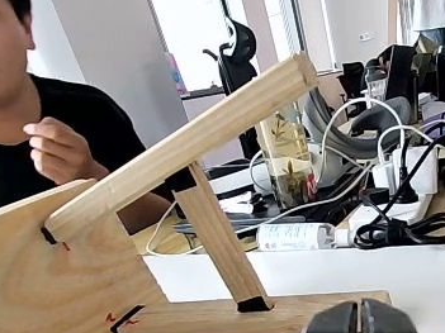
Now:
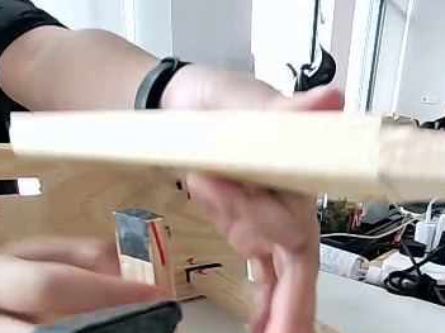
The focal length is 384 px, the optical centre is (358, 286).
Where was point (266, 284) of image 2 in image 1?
moved
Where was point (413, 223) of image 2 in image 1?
[371, 170]
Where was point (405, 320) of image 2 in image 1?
[382, 273]
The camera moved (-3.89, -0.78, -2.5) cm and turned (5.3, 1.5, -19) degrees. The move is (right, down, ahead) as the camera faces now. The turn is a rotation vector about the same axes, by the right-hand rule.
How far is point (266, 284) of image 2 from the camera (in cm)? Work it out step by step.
In image 1: it moved, so can't triangulate
Depth: about 20.5 cm
